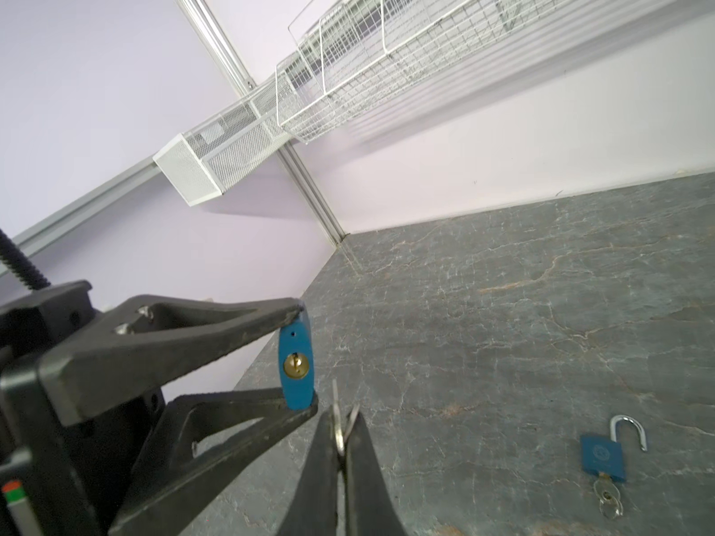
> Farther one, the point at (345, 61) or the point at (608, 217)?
The point at (345, 61)
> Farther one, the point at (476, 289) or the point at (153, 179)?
The point at (153, 179)
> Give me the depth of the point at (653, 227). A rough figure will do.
38 centimetres
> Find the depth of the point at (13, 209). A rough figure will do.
40 centimetres
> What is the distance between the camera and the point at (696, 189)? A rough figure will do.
39 centimetres
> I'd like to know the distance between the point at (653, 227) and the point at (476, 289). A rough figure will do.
21 centimetres
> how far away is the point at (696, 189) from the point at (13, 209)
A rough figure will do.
90 centimetres
